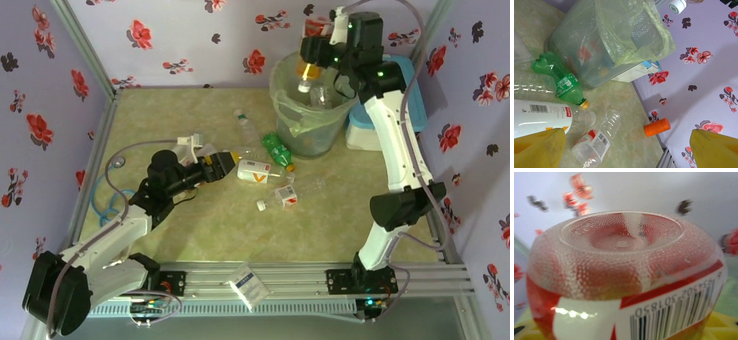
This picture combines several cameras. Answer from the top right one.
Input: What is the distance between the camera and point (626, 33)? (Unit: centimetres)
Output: Point (626, 33) sits about 25.1 cm away.
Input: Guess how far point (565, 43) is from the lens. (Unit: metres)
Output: 0.330 m.
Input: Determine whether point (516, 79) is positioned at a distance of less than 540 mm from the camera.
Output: yes
